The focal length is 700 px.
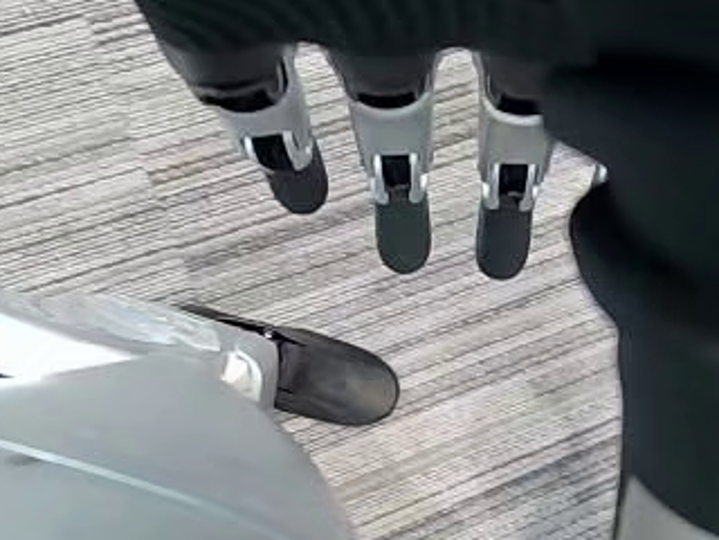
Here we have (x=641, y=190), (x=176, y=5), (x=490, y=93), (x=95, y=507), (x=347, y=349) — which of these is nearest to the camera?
(x=641, y=190)

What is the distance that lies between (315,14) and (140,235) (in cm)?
51.3

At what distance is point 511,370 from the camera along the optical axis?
0.57 meters

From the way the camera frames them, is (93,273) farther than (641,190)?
Yes

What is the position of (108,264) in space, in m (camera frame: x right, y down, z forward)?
(-0.182, 0.000, 0.562)

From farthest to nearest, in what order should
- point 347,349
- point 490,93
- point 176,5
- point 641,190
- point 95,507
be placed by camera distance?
point 347,349 > point 95,507 > point 490,93 > point 176,5 > point 641,190

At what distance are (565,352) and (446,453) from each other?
0.445 ft

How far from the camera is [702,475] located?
62mm

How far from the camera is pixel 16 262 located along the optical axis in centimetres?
55.7

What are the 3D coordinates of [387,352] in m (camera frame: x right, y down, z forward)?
(0.022, 0.067, 0.568)

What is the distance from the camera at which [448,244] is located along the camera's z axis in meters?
0.58

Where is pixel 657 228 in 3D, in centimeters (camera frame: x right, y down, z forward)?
(2.5, -0.4, 5.8)

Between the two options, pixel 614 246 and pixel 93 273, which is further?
pixel 93 273

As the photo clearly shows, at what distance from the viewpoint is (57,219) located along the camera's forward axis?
564mm

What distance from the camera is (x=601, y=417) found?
1.888ft

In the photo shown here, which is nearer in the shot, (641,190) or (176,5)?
(641,190)

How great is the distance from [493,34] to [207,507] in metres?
0.14

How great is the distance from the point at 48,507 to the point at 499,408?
0.45 metres

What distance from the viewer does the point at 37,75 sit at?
57.7 cm

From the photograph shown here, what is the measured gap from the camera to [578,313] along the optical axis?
58.7 centimetres

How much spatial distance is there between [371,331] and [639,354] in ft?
1.67

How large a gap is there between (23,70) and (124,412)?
0.42 meters

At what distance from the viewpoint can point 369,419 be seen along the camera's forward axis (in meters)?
0.55
